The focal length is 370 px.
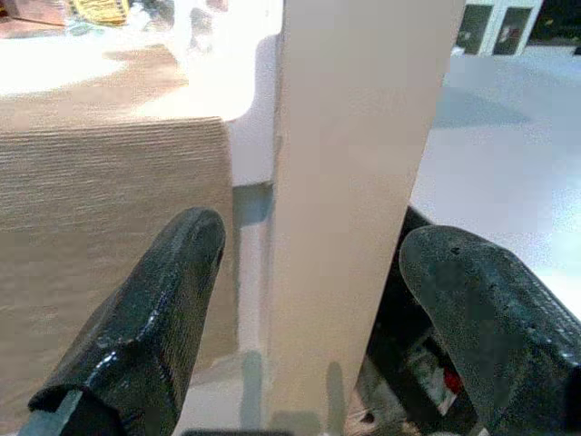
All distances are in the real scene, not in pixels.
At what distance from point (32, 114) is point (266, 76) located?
0.299 feet

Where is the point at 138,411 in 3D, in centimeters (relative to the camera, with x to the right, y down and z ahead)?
(-2.5, 3.2, 6.0)

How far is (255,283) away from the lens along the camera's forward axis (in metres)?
0.232

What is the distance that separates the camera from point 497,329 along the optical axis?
0.216 ft

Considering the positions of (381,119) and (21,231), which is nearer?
(21,231)

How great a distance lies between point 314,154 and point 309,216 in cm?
3.9

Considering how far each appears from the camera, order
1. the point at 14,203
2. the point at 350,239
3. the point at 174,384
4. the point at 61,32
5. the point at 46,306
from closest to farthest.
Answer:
the point at 174,384 < the point at 14,203 < the point at 46,306 < the point at 350,239 < the point at 61,32

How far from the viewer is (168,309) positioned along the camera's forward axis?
6.3cm

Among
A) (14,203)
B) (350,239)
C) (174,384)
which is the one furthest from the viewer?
(350,239)

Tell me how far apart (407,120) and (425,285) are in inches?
5.05

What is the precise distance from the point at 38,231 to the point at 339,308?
193mm

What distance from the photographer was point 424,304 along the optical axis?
9.3cm

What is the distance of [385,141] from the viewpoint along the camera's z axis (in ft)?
0.652

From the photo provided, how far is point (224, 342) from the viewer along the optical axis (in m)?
0.252

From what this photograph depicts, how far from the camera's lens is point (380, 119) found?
19.0cm

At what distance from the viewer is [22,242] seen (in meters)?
0.157

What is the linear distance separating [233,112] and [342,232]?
0.339 ft

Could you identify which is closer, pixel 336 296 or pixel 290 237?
pixel 290 237

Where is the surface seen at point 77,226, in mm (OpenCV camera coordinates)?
(-94, 5, 162)

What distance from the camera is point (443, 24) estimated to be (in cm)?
17.1

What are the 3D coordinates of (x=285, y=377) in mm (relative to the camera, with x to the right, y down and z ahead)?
(-4, 133, 302)

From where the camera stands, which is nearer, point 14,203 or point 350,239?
point 14,203

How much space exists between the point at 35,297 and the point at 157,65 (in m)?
0.137
